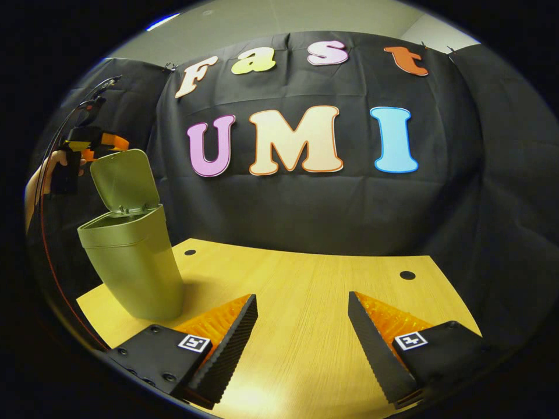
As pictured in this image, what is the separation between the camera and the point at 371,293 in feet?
1.27

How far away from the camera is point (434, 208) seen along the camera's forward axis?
52.1cm

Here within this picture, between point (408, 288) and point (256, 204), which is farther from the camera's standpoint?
point (256, 204)

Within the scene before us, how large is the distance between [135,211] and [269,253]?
47.9 centimetres

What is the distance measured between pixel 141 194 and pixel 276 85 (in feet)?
2.25

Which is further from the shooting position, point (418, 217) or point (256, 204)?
point (256, 204)

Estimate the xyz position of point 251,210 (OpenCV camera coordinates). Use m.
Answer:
(-0.112, 0.004, 0.757)

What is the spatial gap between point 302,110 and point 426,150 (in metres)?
0.48

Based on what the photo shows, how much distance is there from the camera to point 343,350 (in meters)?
0.23

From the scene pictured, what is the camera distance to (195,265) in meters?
0.59

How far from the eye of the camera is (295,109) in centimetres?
64.0

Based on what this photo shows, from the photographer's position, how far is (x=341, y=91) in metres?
0.57

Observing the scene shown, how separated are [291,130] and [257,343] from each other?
724mm

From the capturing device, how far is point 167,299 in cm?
31.4

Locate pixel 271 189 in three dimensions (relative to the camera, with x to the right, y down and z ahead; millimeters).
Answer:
(-32, -86, 714)

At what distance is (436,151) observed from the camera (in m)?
0.48

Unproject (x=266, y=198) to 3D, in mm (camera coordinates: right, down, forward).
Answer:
(-49, -48, 727)

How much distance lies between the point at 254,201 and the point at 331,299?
1.634ft

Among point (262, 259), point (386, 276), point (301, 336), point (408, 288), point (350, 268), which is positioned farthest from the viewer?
point (262, 259)

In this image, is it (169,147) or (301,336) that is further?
(169,147)

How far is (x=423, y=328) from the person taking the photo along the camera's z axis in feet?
0.20

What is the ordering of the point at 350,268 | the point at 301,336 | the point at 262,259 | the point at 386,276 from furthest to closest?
the point at 262,259
the point at 350,268
the point at 386,276
the point at 301,336

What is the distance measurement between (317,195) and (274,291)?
392 mm
